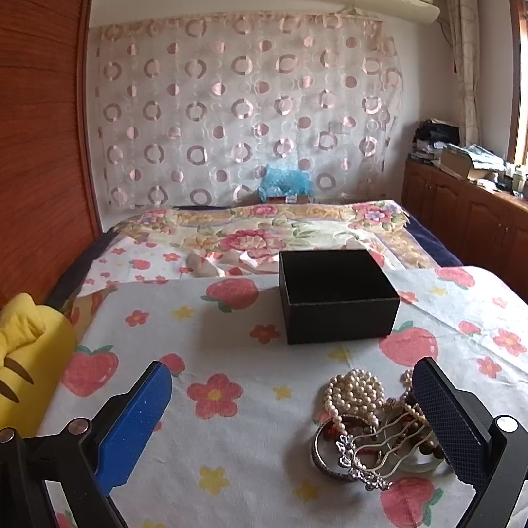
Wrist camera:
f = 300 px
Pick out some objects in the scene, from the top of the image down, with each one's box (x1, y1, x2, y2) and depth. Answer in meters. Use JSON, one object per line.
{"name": "patterned curtain", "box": [88, 13, 402, 209], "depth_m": 1.757}
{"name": "cardboard box", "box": [440, 145, 503, 180], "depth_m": 1.569}
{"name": "blue plastic bag", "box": [258, 167, 313, 202], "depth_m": 2.107}
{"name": "wooden cabinet", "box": [427, 173, 462, 256], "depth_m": 1.816}
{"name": "wooden cabinet", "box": [458, 187, 511, 274], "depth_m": 1.437}
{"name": "floral bed", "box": [79, 200, 435, 296], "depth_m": 1.100}
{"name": "black open box", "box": [279, 249, 400, 344], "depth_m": 0.420}
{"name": "pearl necklace", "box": [324, 369, 384, 435], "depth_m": 0.272}

